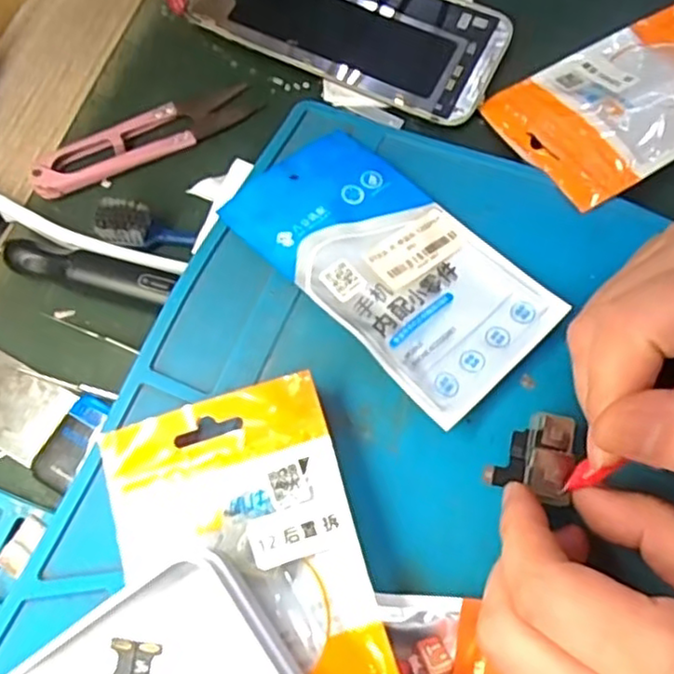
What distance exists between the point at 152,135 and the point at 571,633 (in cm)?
24.6

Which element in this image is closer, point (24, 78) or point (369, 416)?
point (369, 416)

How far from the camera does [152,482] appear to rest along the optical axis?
0.222 m

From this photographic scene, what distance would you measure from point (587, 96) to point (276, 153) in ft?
0.464

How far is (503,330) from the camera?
24.9cm

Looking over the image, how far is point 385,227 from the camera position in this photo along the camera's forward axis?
265 millimetres

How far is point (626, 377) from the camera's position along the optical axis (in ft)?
0.629

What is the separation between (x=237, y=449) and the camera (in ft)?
0.730

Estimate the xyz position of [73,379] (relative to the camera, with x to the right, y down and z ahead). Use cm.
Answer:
(-9.9, 1.6, 25.5)

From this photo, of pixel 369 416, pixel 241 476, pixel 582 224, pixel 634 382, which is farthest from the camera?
pixel 582 224

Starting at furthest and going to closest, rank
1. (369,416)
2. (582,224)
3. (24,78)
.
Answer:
1. (24,78)
2. (582,224)
3. (369,416)

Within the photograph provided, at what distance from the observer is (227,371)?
0.801ft

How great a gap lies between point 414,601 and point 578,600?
0.061 metres

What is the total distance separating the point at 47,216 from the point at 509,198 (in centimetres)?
19.1

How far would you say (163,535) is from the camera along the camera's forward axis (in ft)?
0.705

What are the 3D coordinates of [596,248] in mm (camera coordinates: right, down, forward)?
(104, -36, 271)

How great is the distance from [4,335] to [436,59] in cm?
22.2

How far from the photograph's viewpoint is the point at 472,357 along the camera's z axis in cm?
24.4

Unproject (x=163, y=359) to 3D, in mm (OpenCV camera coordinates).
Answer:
(-63, 8, 245)

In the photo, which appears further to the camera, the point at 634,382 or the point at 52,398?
the point at 52,398

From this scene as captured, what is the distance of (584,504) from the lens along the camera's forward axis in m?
0.221

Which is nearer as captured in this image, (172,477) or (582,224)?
(172,477)

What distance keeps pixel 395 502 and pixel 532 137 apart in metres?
0.170
